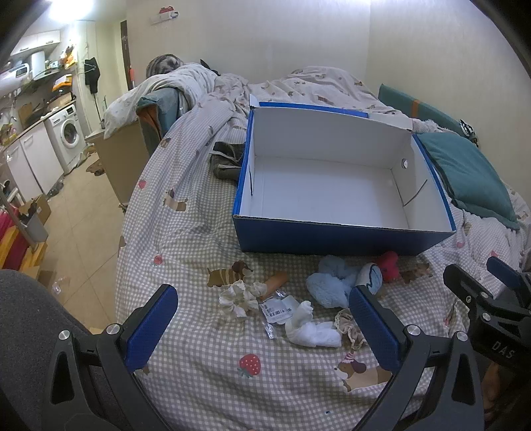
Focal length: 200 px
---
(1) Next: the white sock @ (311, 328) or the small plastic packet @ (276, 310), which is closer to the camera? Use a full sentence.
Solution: In the comparison between the white sock @ (311, 328) and the small plastic packet @ (276, 310), the closer to the camera is the white sock.
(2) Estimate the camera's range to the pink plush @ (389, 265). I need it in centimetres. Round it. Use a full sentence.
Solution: Looking through the camera, the pink plush @ (389, 265) is about 27 cm away.
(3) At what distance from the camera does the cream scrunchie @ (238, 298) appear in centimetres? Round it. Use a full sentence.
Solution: The cream scrunchie @ (238, 298) has a depth from the camera of 21 cm.
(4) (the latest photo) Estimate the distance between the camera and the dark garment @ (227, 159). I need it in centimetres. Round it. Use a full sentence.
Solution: The estimated depth of the dark garment @ (227, 159) from the camera is 47 cm.
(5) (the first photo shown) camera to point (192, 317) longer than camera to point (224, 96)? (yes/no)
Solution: no
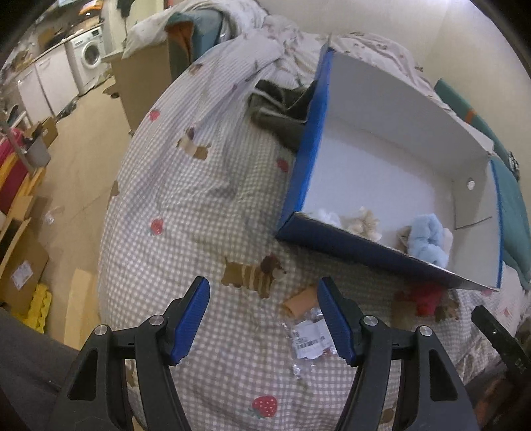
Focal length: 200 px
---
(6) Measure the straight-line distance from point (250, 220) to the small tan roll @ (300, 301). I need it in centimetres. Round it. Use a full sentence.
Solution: The direct distance between point (250, 220) and the small tan roll @ (300, 301) works out to 11 cm.
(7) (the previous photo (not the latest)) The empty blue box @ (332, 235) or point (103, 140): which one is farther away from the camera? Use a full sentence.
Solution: Given the empty blue box @ (332, 235) and point (103, 140), the farther one from the lens is point (103, 140).
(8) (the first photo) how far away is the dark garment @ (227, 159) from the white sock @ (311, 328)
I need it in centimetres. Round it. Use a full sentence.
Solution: From the white sock @ (311, 328) to the dark garment @ (227, 159) it is 41 cm.
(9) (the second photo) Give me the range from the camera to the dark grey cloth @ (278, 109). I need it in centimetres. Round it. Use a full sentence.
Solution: The camera is separated from the dark grey cloth @ (278, 109) by 32 cm.
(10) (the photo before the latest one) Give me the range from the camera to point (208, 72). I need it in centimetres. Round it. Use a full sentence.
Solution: Relative to the camera, point (208, 72) sits at a depth of 107 cm.
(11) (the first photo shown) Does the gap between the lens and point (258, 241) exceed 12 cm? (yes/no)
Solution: yes
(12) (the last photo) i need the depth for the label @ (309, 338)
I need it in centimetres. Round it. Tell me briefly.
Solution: The label @ (309, 338) is at a depth of 17 cm.
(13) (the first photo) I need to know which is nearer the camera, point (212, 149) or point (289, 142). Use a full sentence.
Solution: Of point (212, 149) and point (289, 142), the one in front from the camera's view is point (289, 142).
